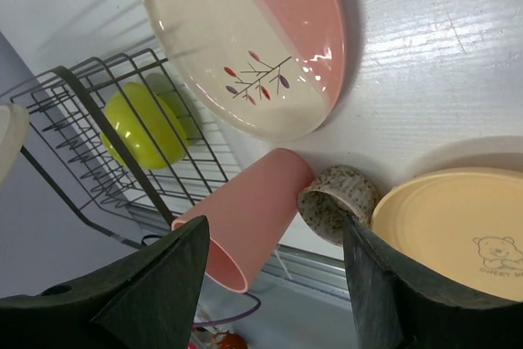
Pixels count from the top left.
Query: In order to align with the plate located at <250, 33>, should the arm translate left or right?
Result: Left.
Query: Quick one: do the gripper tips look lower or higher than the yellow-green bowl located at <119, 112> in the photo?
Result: Lower.
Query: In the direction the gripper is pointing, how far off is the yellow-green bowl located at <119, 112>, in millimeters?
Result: 218 millimeters.
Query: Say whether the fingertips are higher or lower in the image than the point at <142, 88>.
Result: Lower.
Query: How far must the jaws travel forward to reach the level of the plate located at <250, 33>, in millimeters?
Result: 193 millimeters.
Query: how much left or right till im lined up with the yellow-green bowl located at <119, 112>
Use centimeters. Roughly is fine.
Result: Left: 18 centimeters.
